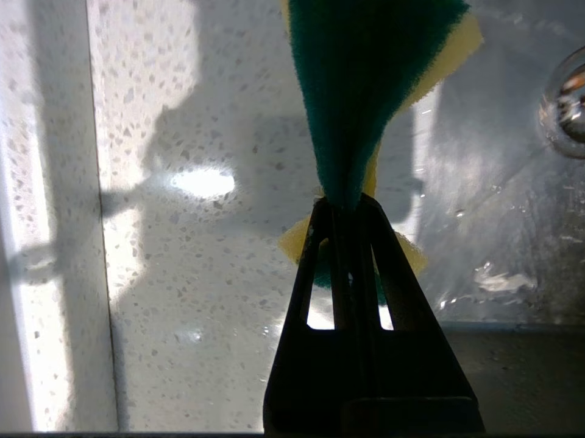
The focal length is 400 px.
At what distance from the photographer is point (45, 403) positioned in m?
0.173

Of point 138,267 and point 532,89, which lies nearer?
point 138,267

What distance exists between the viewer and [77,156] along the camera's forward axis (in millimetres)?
170

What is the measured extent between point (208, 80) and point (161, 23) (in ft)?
0.098

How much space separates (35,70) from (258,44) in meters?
0.086

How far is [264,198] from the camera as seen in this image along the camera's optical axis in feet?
0.638

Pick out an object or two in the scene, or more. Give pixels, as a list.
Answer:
- green-and-yellow sponge (359, 92)

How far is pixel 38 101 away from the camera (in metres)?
0.142

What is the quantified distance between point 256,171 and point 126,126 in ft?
0.202

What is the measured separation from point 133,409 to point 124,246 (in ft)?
0.318

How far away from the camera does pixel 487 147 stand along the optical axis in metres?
0.411

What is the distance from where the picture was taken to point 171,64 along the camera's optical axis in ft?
0.583

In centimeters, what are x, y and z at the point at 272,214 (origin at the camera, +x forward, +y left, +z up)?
(19.6, 1.0, 0.2)

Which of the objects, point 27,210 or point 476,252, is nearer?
point 27,210

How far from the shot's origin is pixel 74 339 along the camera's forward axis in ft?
0.565

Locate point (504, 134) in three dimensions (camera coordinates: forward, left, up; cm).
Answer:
(40.9, -22.4, 8.9)

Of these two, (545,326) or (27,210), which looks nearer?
(27,210)

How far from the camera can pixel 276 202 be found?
195 mm
